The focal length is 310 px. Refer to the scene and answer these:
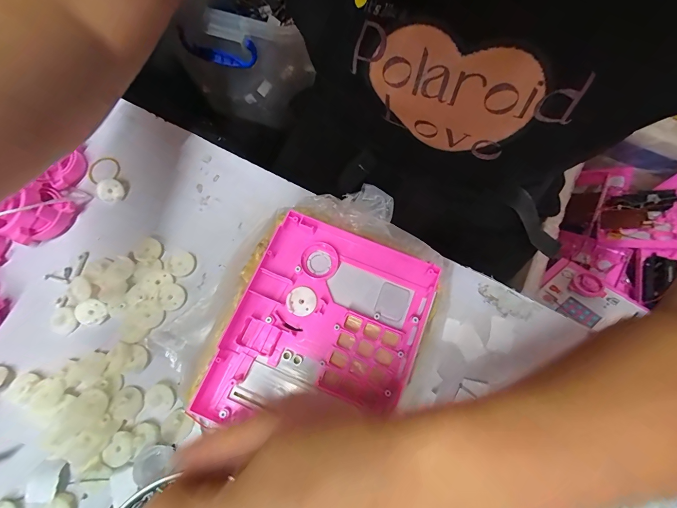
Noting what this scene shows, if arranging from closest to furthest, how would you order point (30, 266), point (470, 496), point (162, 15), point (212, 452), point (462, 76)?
1. point (470, 496)
2. point (212, 452)
3. point (462, 76)
4. point (162, 15)
5. point (30, 266)

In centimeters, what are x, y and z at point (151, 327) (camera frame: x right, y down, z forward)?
(-15.9, 6.3, 26.7)

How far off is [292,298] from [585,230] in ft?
2.218

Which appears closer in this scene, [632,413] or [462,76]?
[632,413]

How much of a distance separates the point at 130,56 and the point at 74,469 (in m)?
0.301

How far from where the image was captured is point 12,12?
0.158 meters

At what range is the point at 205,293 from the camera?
279 millimetres

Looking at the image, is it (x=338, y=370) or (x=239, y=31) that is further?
(x=239, y=31)

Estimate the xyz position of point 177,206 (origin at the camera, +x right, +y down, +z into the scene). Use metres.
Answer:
(-0.157, -0.047, 0.304)

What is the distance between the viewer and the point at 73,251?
0.291m

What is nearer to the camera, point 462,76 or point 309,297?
point 462,76

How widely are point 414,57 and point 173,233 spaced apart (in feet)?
0.813

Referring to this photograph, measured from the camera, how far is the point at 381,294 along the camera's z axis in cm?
25.2

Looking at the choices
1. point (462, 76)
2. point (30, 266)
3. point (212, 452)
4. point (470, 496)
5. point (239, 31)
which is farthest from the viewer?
point (239, 31)

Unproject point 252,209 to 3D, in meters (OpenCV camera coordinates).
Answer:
(-0.084, -0.044, 0.306)

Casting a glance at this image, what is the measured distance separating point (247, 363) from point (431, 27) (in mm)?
247

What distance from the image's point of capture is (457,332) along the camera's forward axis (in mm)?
272

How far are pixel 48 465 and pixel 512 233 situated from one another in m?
0.488

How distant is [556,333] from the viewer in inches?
10.67

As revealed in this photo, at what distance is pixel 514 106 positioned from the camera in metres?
0.186

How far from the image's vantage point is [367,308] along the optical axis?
0.250 m

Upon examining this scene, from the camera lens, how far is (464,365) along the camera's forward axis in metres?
0.264

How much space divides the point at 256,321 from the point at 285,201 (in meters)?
0.122
